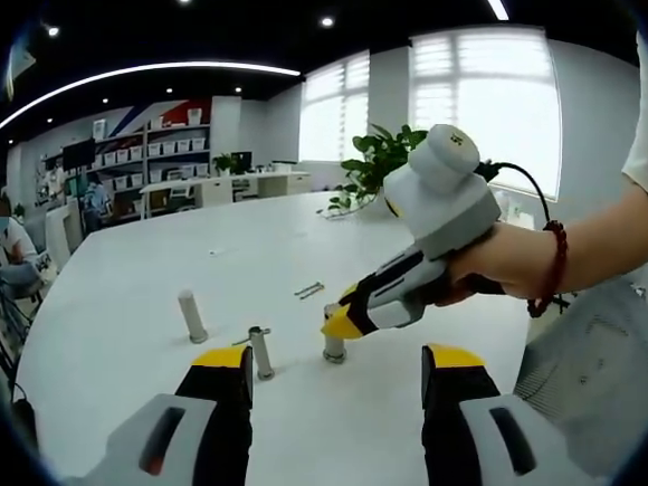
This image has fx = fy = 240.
i need the depth for the point at column 279, row 437
Measure in millimetres. Return JSON. -> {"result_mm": 146}
Tell me how far into the scene the point at column 178, row 373 sits, measured from the camera. Measure in millimetres. Return JSON. -> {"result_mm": 193}
The point at column 477, row 259 is how far from the camera in millimetres? Return JSON. -> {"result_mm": 129}
How far does the point at column 390, row 110 lie from the point of view of this shot in millimetres? Return JSON. -> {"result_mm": 2659}
the camera and the point at column 514, row 263 more than 200 millimeters apart? Return JSON. -> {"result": false}
Find the distance between the point at column 392, row 417 and the camera. Measure in millimetres. Return JSON. -> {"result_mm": 165}
